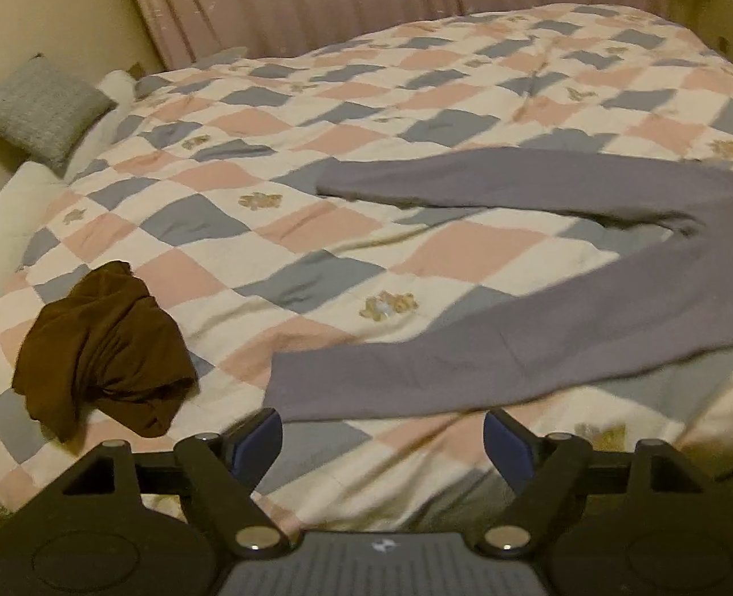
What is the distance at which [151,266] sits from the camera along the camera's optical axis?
0.664 m

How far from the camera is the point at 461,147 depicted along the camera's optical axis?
767 millimetres

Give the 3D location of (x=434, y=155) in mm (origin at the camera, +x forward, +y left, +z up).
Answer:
(765, -126, 268)

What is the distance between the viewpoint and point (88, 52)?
1.281 metres

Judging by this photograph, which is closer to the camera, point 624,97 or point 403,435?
point 403,435

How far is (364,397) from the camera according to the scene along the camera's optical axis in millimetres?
482

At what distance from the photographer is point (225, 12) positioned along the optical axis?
1648 mm

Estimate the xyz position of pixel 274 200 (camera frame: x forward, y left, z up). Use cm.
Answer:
(76.7, 17.1, 18.2)

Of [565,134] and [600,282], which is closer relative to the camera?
[600,282]

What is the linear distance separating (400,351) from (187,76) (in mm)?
1245

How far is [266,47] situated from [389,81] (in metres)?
1.185

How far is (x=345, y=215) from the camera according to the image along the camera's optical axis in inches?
28.32

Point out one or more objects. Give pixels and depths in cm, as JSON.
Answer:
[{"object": "grey leggings", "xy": [591, 314], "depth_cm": 46.7}, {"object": "bed", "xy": [449, 80], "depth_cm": 95.6}]

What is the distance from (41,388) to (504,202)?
763 millimetres

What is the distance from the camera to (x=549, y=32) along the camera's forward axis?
1.051 m

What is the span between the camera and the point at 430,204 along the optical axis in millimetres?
696

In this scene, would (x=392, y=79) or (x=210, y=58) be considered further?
(x=210, y=58)

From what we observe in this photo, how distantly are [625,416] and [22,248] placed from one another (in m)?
1.246
